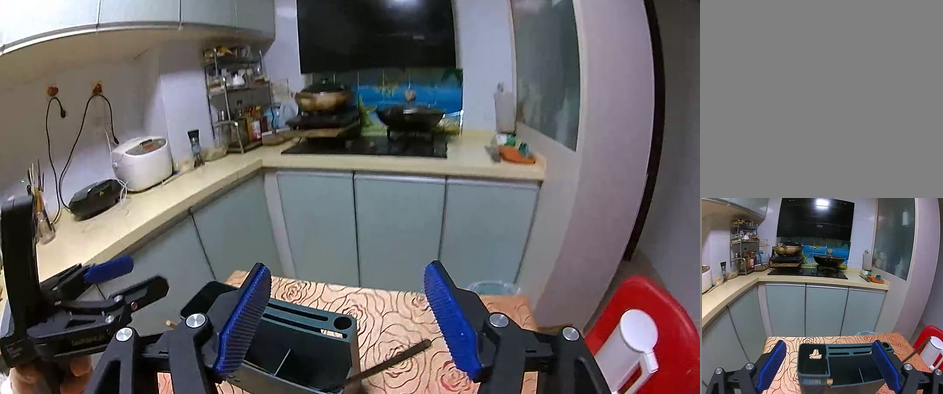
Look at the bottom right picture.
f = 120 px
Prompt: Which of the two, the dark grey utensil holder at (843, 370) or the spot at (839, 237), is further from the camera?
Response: Farther: the spot at (839, 237)

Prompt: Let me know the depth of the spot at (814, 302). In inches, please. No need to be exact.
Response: Maybe 42 in.

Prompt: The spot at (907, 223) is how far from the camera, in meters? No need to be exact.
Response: Roughly 0.70 m from the viewpoint.

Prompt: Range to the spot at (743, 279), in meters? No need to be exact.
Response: I'd estimate 0.92 m.

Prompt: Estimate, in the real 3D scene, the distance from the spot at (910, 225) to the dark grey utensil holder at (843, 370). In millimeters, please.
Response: They're about 1090 mm apart.

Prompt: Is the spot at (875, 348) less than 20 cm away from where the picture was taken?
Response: yes

